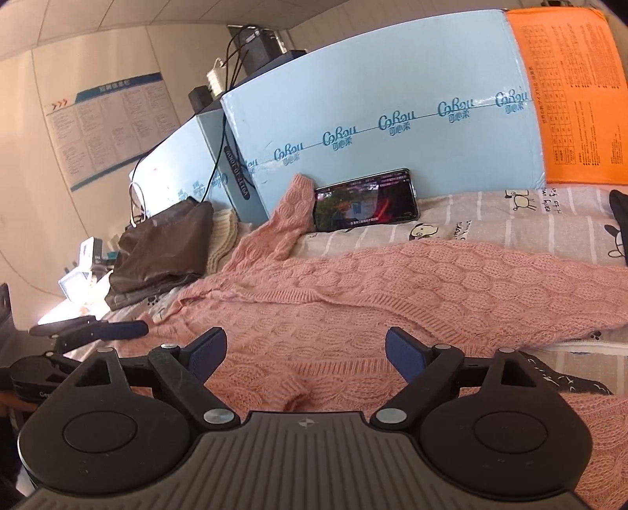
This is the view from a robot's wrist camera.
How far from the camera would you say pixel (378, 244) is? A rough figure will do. 0.32 metres
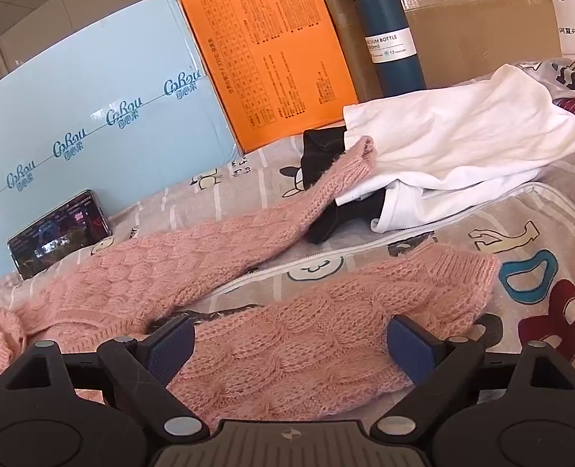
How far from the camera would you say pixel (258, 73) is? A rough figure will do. 0.50 metres
